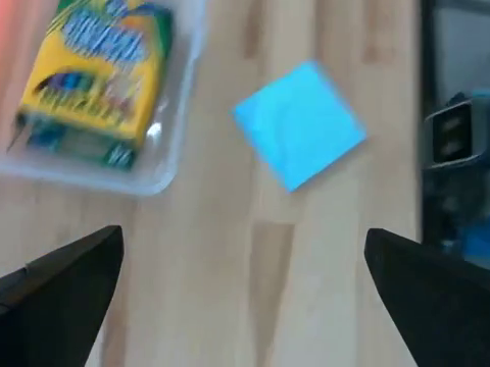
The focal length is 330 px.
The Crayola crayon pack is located 0.155 metres from the end effector's fingertips.
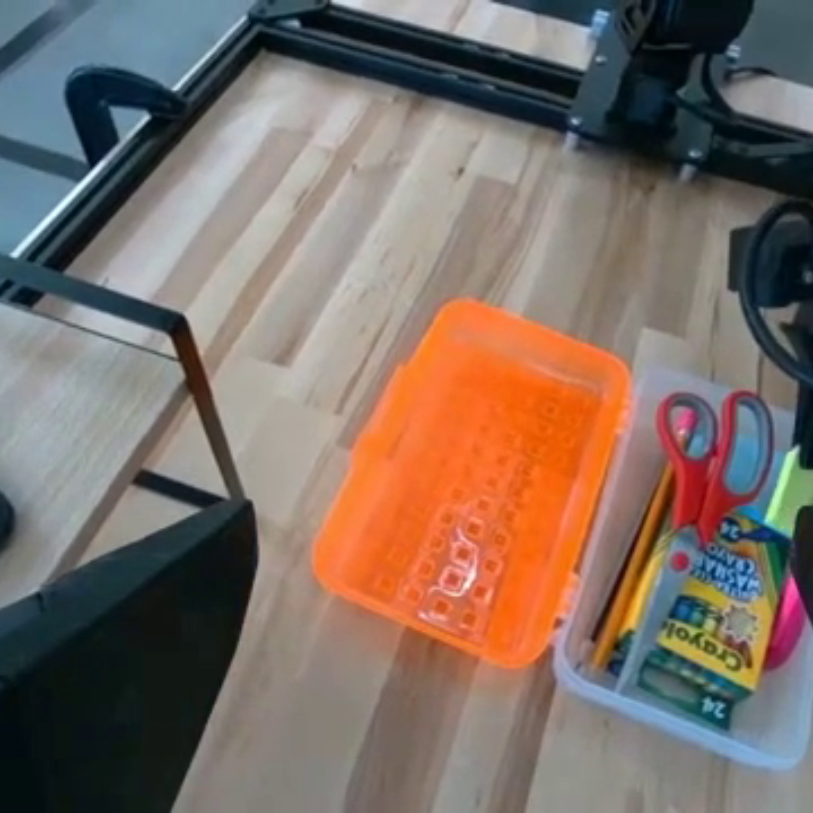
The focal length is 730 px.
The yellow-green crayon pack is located 0.315 metres from the end effector's fingertips.
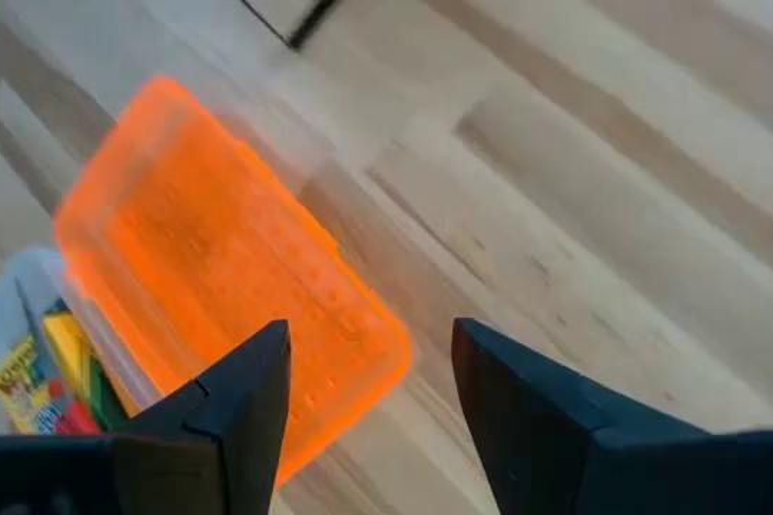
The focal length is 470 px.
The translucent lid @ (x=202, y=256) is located 0.201 metres from the end effector's fingertips.
